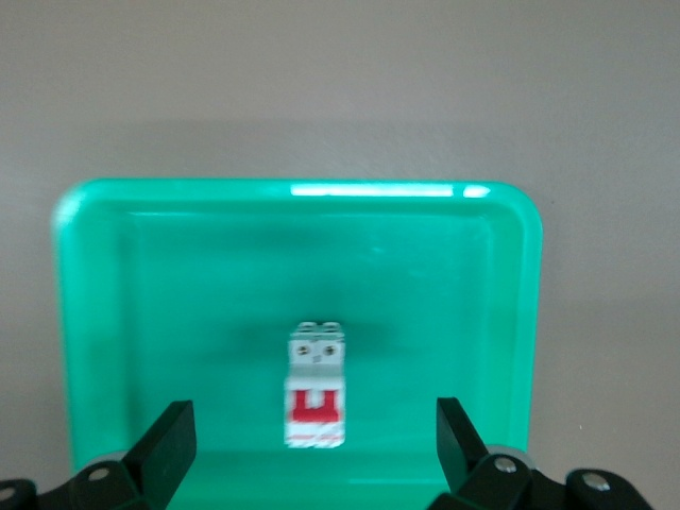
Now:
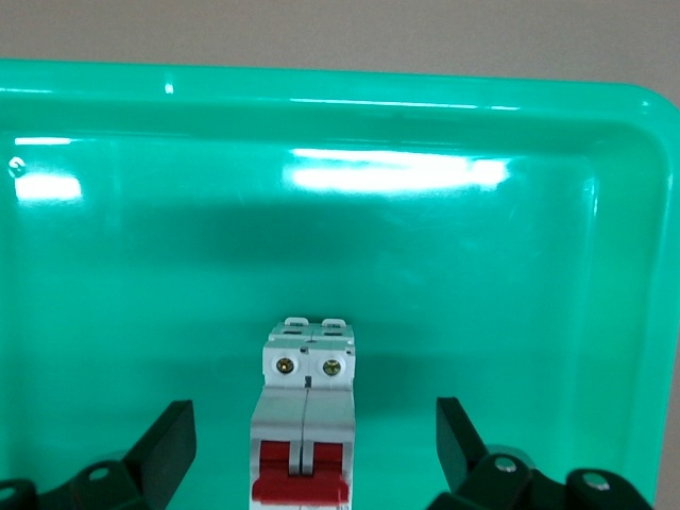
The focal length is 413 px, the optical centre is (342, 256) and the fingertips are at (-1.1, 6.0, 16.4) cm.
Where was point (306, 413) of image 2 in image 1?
[316, 375]
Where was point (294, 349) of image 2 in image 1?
[307, 340]
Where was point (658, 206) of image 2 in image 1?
[520, 249]
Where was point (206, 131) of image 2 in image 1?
[252, 210]
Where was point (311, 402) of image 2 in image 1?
[319, 369]
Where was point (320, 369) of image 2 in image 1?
[323, 351]
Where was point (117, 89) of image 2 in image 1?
[203, 194]
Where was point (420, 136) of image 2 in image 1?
[382, 210]
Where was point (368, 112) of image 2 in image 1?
[348, 200]
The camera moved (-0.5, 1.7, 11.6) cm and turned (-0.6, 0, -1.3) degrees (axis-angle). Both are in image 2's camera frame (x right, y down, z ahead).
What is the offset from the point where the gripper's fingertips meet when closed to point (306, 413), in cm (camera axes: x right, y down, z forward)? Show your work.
Same point in image 1: (316, 375)
Lens distortion: small
With the camera's turn undone = (316, 375) rotated by (0.6, 0, 1.3) degrees = (313, 370)
Parallax in y = 370 − 413 = -43 px
Pixels from centre = 370 − 256 = 114 px
Depth = (focal length × move down − pixels from centre × move ahead) ÷ parallax = (413 × 1.7 − 114 × 11.6) ÷ (-43) = (702.1 − 1322.4) ÷ (-43) = -620.3 ÷ (-43) = 14.4 cm
Right of the camera = (x − centre x) × depth ÷ focal length = (306 − 342) × 14.4 ÷ 413 = -1.3 cm
Down from the camera = (y − centre y) × depth ÷ focal length = (413 − 256) × 14.4 ÷ 413 = 5.5 cm
From the fingertips = (right, down, depth) − fingertips = (-1.3, 5.5, 14.4) − (-1.1, 6.0, 16.4) = (-0.2, -0.5, -2.0) cm
Between the fingers? yes
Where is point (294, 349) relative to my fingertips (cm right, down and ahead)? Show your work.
Same point in image 1: (307, 340)
Lens distortion: small
With the camera's turn undone = (307, 340) rotated by (0.6, 0, 1.3) degrees = (305, 335)
Parallax in y = 335 − 349 = -14 px
Pixels from centre = 335 − 256 = 79 px
Depth = (focal length × move down − pixels from centre × move ahead) ÷ parallax = (413 × 1.7 − 79 × 11.6) ÷ (-14) = (702.1 − 916.4) ÷ (-14) = -214.3 ÷ (-14) = 15.3 cm
Right of the camera = (x − centre x) × depth ÷ focal length = (294 − 342) × 15.3 ÷ 413 = -1.8 cm
Down from the camera = (y − centre y) × depth ÷ focal length = (349 − 256) × 15.3 ÷ 413 = 3.4 cm
From the fingertips = (right, down, depth) − fingertips = (-1.8, 3.4, 15.3) − (-1.1, 6.0, 16.4) = (-0.7, -2.6, -1.1) cm
Between the fingers? no
